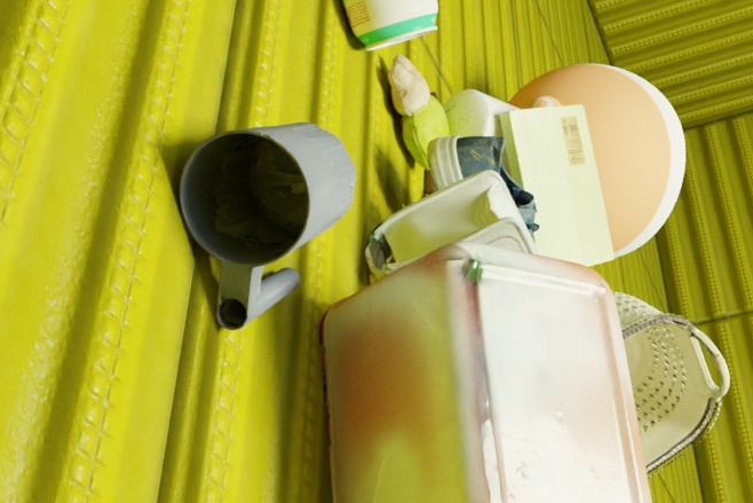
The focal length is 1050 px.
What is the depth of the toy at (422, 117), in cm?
110.0
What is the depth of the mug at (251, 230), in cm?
68.0
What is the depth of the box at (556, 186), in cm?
116.9
